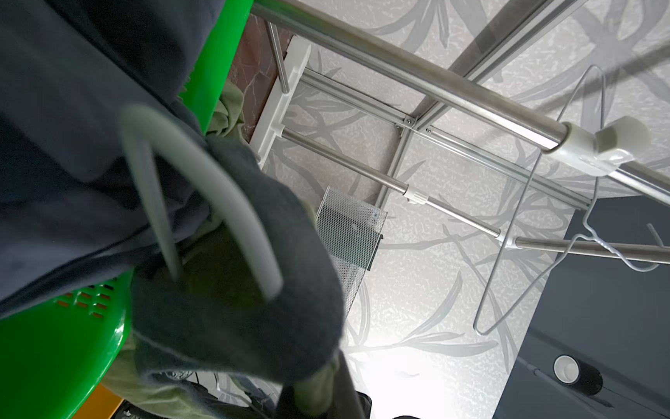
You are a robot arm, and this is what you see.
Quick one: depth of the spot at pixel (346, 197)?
Roughly 70.3 cm from the viewpoint.
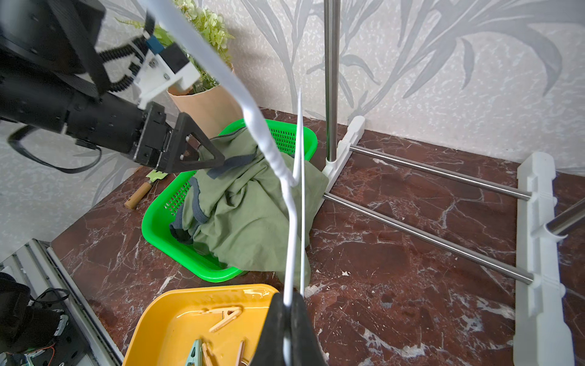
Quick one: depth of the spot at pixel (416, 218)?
Roughly 42.2 cm from the viewpoint.
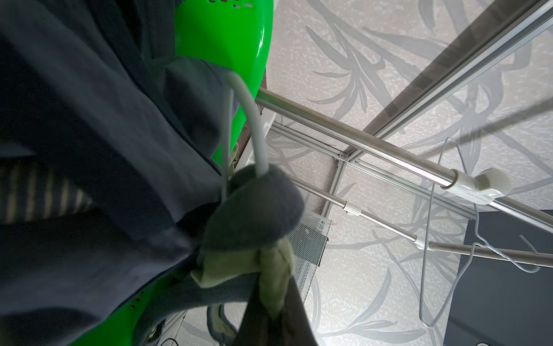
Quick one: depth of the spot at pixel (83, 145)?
Roughly 6.5 cm from the viewpoint.
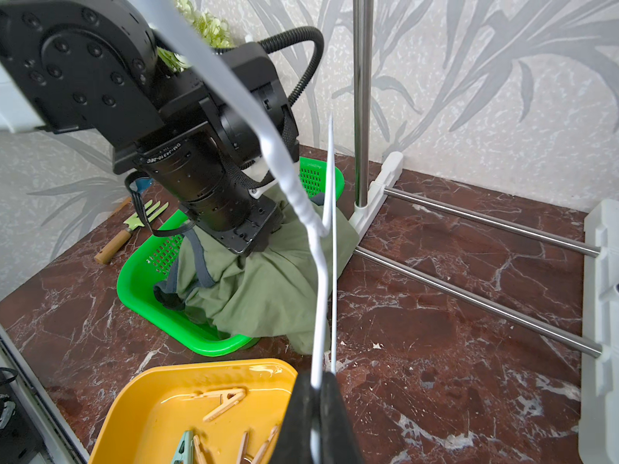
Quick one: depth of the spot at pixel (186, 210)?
Roughly 26.5 cm from the viewpoint.
